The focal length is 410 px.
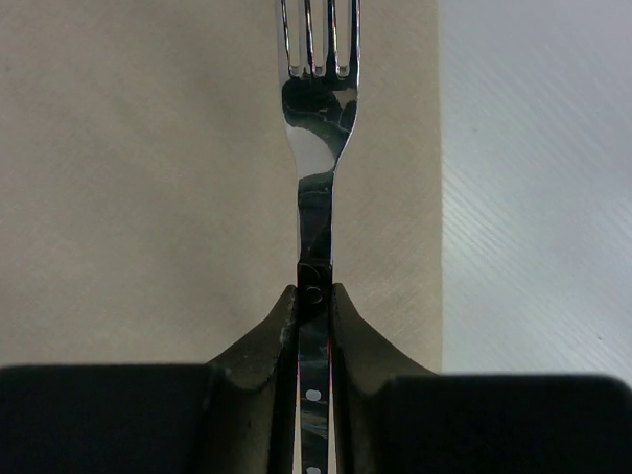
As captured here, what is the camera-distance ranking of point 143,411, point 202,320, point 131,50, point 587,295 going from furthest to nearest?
point 587,295
point 202,320
point 131,50
point 143,411

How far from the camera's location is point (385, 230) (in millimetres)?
221

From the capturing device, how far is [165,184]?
0.20m

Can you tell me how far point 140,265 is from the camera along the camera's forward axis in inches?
8.22

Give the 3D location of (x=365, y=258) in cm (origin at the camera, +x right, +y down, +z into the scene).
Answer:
(2.7, 1.2, 22.2)

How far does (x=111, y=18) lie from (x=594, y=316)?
1.024 feet

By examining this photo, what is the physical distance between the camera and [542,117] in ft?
0.73

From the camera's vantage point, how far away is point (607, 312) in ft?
0.82

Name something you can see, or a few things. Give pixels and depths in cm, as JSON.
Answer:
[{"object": "slim steel fork", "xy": [317, 143], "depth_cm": 12.9}]

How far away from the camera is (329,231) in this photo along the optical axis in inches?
5.32

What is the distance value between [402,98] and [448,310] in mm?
121

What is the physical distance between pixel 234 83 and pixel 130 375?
0.616 ft

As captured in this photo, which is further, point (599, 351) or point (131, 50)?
point (599, 351)

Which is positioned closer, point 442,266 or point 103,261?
point 103,261

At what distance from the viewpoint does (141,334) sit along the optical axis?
0.21 metres

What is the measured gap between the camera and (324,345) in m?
0.14

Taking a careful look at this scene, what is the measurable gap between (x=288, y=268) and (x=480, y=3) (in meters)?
0.17

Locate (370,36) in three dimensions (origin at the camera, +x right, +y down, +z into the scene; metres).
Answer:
(0.027, -0.100, 0.203)
